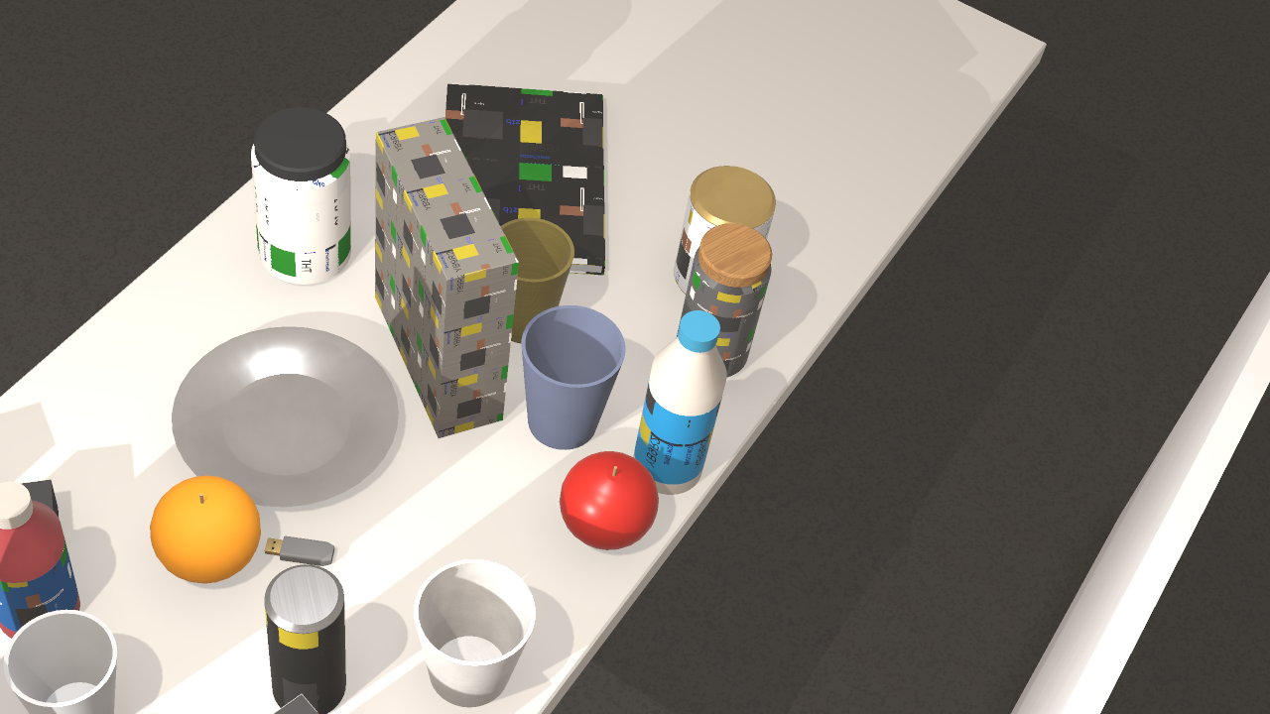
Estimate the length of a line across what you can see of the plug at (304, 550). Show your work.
Physical size ≈ 5.1 cm
Endpoints: (266, 545), (332, 555)
Size in pixels = √((332 − 266)² + (555 − 545)²) = 67 px
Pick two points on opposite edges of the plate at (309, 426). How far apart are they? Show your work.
Physical size ≈ 17.6 cm
Endpoints: (192, 368), (380, 461)
Size in pixels = √((380 − 192)² + (461 − 368)²) = 210 px
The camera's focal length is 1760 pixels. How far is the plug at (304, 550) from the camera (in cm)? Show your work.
Distance from the camera = focal length × physical size / size in pixels = 1760 × 5.1 / 67 = 134.0 cm
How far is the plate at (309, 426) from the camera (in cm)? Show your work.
Distance from the camera = focal length × physical size / size in pixels = 1760 × 17.6 / 210 = 147.5 cm
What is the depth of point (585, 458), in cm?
137.2
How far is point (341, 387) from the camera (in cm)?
145.2
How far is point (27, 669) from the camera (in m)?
1.219
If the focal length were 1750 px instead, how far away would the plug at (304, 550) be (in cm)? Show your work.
Distance from the camera = focal length × physical size / size in pixels = 1750 × 5.1 / 67 = 133.2 cm
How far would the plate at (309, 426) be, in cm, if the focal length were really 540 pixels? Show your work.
Distance from the camera = focal length × physical size / size in pixels = 540 × 17.6 / 210 = 45.3 cm
